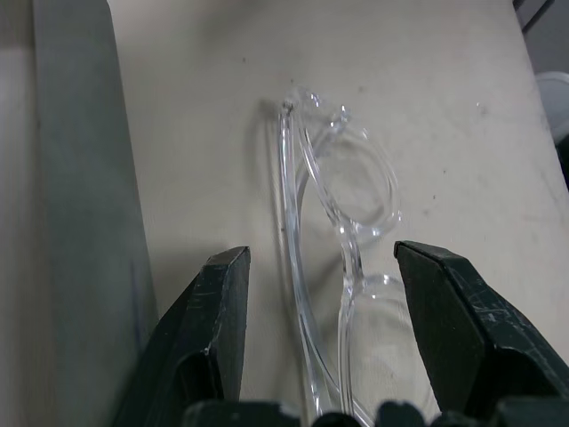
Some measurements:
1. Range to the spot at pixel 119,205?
10.8 centimetres
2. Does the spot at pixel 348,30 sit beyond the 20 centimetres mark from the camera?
No
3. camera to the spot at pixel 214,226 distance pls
12.3 centimetres
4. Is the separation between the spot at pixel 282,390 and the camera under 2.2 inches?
No
